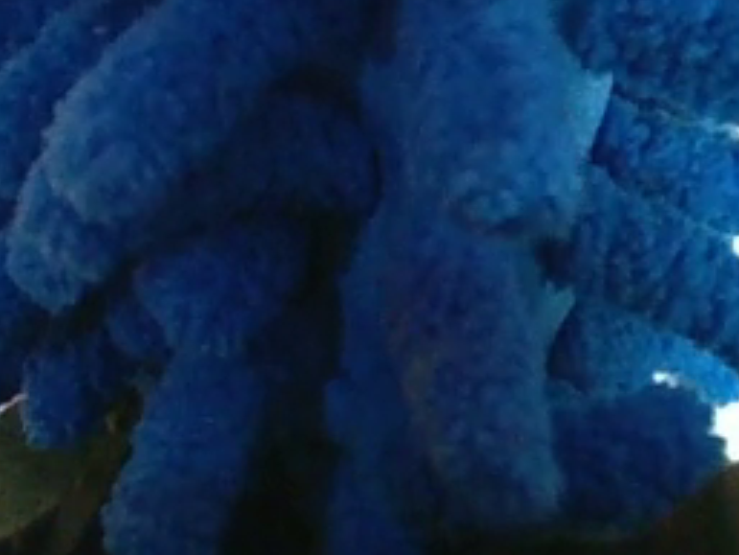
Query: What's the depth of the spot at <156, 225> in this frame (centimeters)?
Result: 7.2
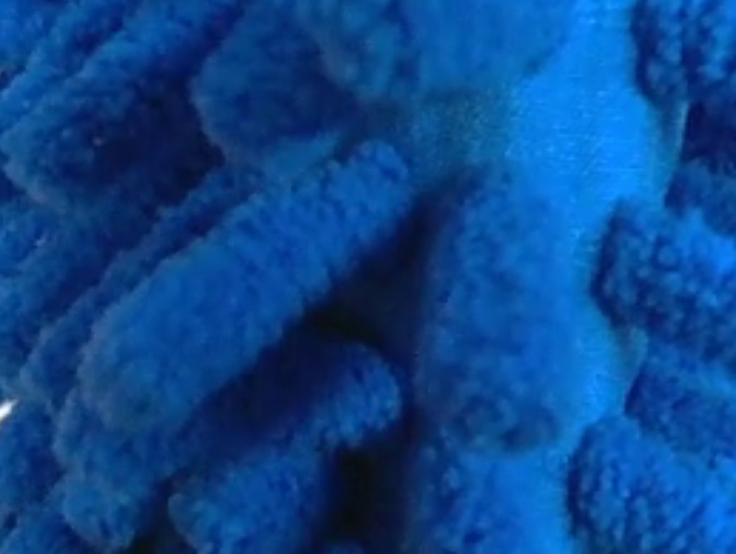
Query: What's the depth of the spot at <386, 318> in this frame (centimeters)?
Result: 7.4
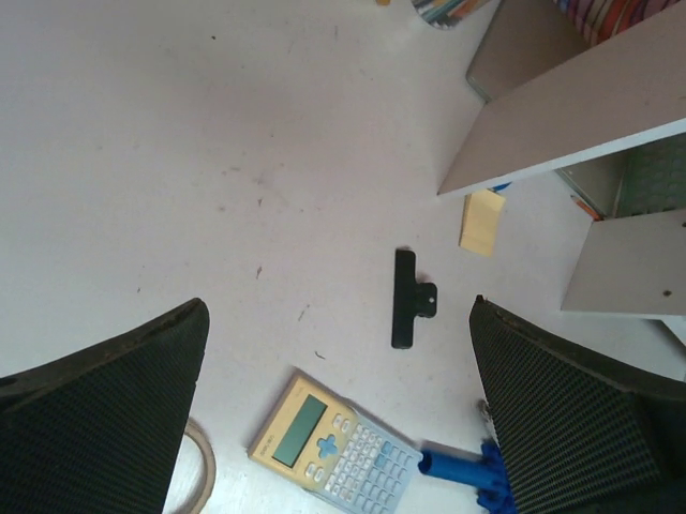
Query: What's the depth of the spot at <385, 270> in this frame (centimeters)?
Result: 43.4
